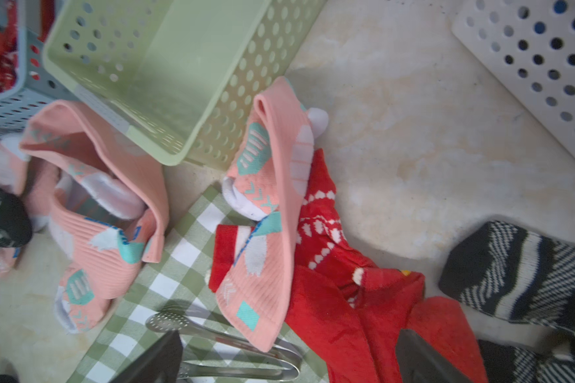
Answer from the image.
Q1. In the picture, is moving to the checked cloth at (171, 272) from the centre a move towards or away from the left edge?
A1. towards

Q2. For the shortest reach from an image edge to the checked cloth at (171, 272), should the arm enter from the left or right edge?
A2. left

